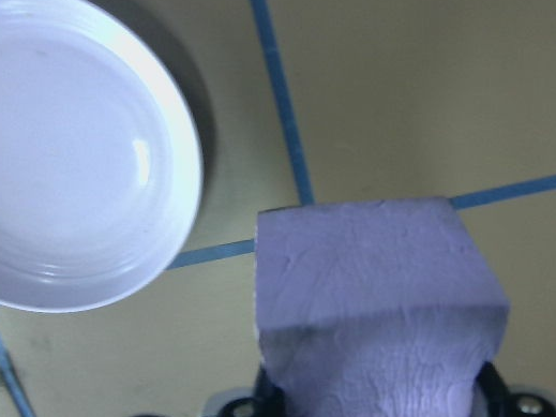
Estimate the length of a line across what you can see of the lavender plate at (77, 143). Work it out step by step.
True size ~ 18.2 cm
Edges: (94, 5), (94, 308)
Size in pixels = 308 - 5 = 303 px
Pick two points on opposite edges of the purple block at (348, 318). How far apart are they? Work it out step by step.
True size ~ 6.4 cm
Edges: (256, 318), (507, 318)
Size in pixels = 507 - 256 = 251 px
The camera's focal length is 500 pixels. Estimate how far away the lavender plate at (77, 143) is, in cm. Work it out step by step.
Depth = focal length * true size / size in pixels = 500 * 18.2 / 303 = 30.0 cm
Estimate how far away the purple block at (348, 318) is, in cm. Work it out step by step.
Depth = focal length * true size / size in pixels = 500 * 6.4 / 251 = 12.7 cm
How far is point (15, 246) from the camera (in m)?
0.327
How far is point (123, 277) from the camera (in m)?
0.315
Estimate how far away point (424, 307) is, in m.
0.127
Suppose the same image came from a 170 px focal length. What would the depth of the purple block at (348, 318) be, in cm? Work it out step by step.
Depth = focal length * true size / size in pixels = 170 * 6.4 / 251 = 4.3 cm
